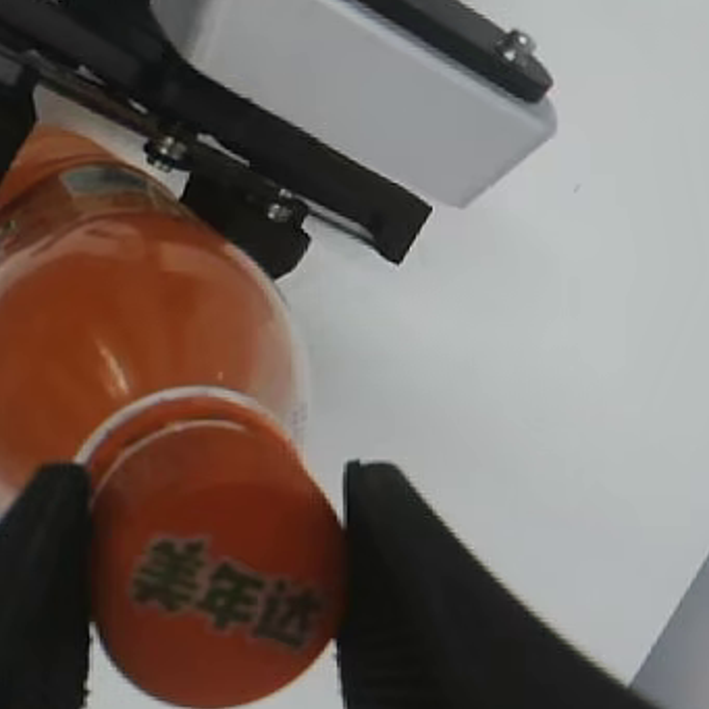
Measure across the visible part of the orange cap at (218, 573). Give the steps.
Real span ≈ 3.6 cm
Edge pixels: (215, 395), (221, 707)
Apparent span = sqrt((221 - 215)^2 + (707 - 395)^2) = 312 px
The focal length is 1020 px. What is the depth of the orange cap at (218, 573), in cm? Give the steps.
Depth = focal length * real span / apparent span = 1020 * 3.6 / 312 = 11.8 cm
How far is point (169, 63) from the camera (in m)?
0.242
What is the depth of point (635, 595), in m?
0.471
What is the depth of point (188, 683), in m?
0.112
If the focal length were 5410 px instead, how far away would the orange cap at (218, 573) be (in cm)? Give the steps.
Depth = focal length * real span / apparent span = 5410 * 3.6 / 312 = 62.4 cm
